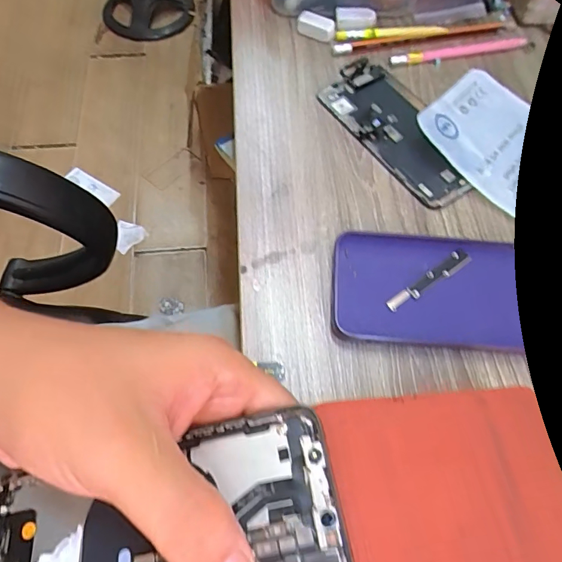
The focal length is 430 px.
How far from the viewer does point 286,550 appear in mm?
148

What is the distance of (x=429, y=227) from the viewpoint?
291mm

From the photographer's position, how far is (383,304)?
0.260 metres

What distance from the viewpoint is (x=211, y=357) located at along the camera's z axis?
17.2 centimetres

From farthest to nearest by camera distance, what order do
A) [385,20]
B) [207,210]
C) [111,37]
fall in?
[111,37]
[207,210]
[385,20]

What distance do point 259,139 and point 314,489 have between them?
0.244 meters

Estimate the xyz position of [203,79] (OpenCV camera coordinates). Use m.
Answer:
(-0.168, -0.436, 0.929)

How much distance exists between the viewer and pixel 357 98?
0.337m

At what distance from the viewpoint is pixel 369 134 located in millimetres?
320

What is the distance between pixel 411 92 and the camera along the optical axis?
1.132 ft

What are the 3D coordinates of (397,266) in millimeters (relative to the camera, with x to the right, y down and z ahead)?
(73, -9, 268)

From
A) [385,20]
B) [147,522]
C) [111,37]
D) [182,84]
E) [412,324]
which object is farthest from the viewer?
[111,37]

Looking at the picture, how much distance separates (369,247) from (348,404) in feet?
0.360

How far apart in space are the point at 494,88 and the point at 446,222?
137 mm

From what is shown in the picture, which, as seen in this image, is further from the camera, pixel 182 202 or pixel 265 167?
pixel 182 202

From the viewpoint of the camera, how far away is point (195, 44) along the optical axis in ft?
3.138

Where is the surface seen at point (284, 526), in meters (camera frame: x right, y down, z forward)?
(0.001, 0.087, 0.152)

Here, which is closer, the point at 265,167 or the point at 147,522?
the point at 147,522

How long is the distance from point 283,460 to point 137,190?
1154mm

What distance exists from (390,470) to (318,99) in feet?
0.888

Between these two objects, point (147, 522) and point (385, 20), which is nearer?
point (147, 522)

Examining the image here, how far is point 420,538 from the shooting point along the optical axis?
6.98 inches

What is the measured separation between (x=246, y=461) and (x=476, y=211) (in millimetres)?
232
